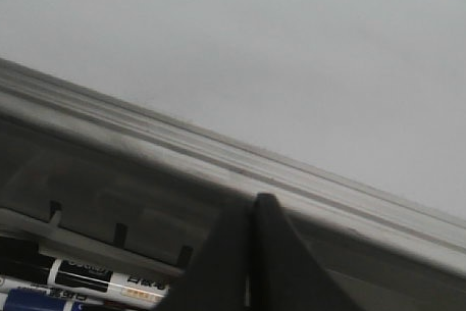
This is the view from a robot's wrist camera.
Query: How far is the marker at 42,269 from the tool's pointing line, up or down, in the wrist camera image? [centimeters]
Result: 12 centimetres down
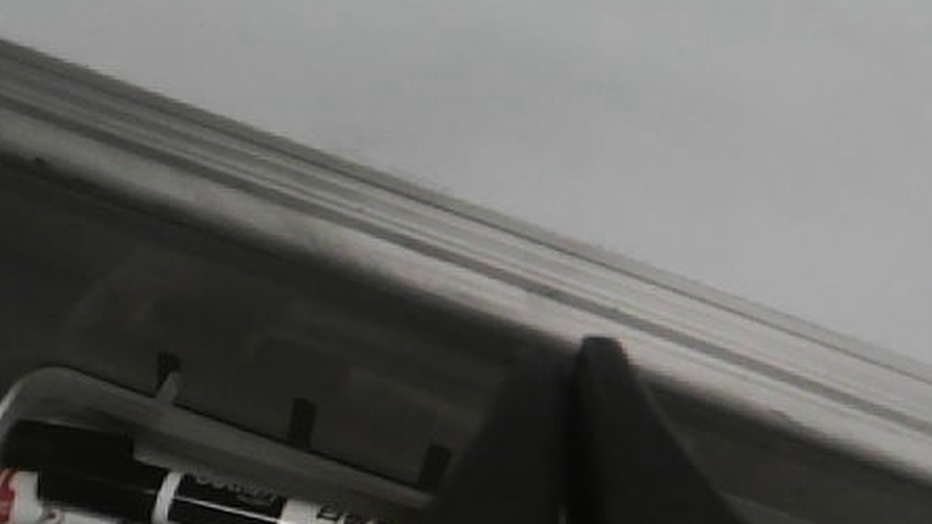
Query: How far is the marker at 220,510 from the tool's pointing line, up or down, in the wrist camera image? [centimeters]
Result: 12 centimetres down
